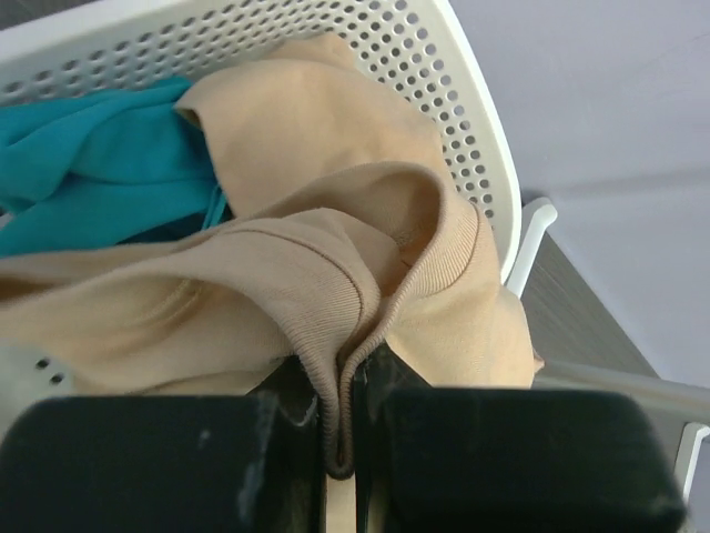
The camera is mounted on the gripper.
the spot at pixel (549, 161) vs the spot at pixel (397, 166) nearer ... spot at pixel (397, 166)
the spot at pixel (675, 371) depth (cm) ... 68.8
the spot at pixel (184, 332) depth from viewpoint (cm) ... 13.1
